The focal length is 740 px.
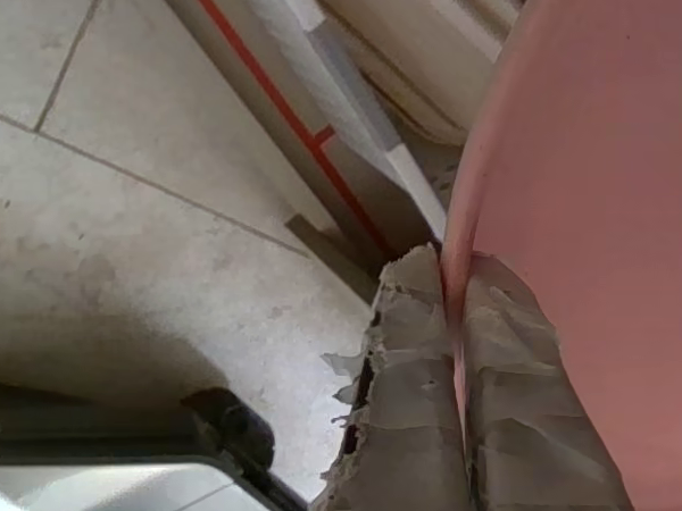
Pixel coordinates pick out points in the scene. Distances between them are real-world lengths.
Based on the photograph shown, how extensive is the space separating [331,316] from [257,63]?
304 mm

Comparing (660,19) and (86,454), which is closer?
(660,19)

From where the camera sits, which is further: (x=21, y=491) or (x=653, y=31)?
(x=21, y=491)

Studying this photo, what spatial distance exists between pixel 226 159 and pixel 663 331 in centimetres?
52.6

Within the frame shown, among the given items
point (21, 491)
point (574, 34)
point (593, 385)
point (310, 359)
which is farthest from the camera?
point (310, 359)

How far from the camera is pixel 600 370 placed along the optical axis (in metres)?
0.180

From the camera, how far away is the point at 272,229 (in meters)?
0.703

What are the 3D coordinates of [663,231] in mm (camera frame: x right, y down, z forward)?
(79, -6, 177)

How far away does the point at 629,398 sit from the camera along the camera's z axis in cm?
18.5

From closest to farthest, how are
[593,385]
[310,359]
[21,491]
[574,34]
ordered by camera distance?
[574,34], [593,385], [21,491], [310,359]

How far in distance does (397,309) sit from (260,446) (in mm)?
535

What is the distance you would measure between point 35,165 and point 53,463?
268mm

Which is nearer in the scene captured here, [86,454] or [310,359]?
[86,454]

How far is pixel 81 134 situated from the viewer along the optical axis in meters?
0.617

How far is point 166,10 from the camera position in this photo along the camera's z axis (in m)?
0.514

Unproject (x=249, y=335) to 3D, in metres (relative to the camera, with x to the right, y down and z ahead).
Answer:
(-0.088, 0.080, 0.728)

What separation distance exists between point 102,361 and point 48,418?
20.5 cm

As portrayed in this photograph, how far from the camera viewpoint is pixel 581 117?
0.158 metres

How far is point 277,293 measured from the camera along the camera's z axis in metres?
0.726

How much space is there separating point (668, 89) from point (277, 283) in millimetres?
578

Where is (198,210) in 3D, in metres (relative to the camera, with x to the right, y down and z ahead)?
(-0.125, -0.038, 0.671)

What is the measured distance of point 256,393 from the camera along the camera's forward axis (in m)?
0.750

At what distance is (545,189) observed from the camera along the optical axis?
0.527 feet
